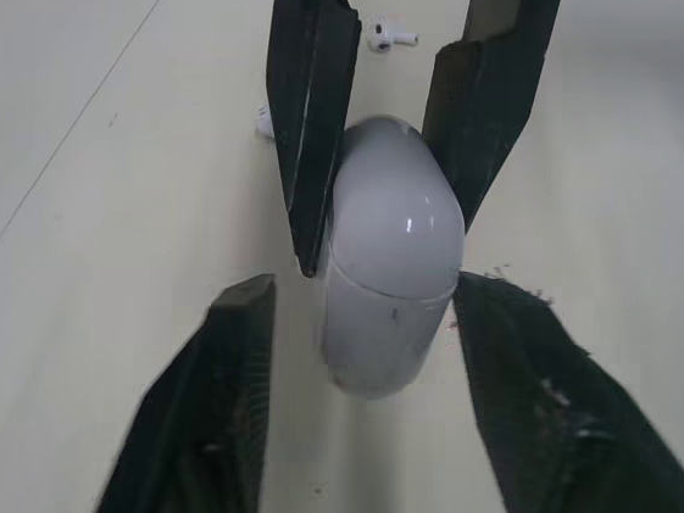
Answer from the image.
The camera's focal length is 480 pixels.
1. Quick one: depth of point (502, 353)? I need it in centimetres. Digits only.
7.2
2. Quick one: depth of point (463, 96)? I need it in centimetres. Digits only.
8.1
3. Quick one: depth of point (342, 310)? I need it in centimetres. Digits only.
7.8
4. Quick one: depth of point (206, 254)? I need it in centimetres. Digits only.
20.0
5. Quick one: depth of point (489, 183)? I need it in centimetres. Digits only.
9.1
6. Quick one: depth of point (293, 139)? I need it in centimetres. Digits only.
8.4
